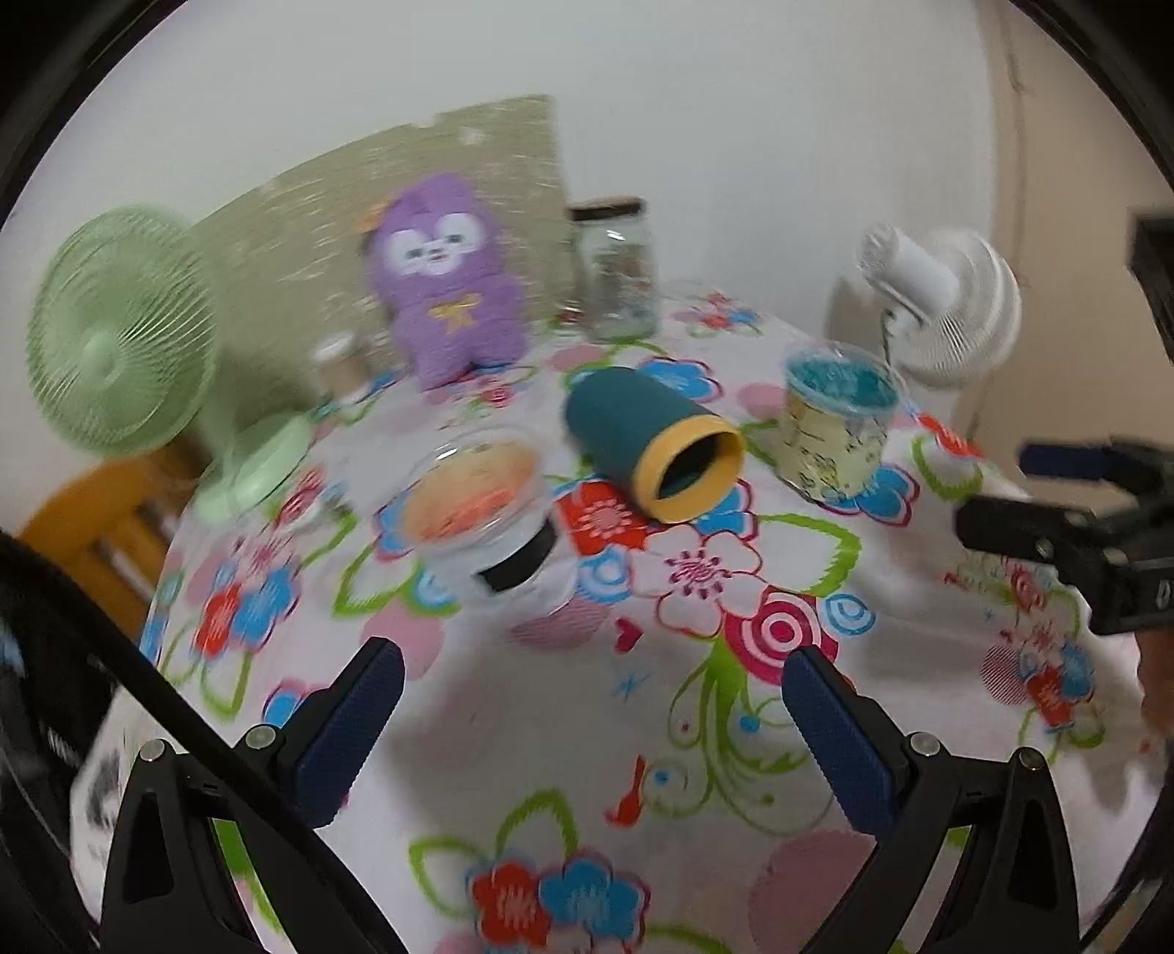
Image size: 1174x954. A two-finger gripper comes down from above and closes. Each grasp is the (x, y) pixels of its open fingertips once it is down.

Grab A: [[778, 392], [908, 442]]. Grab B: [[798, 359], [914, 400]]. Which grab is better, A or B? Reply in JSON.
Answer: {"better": "A", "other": "misses"}

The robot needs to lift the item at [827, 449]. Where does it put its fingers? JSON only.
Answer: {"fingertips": [[768, 401], [908, 438]]}

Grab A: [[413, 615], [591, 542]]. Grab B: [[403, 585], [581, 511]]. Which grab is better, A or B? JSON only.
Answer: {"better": "B", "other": "slips"}

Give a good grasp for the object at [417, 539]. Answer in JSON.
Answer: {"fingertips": [[398, 560], [564, 482]]}

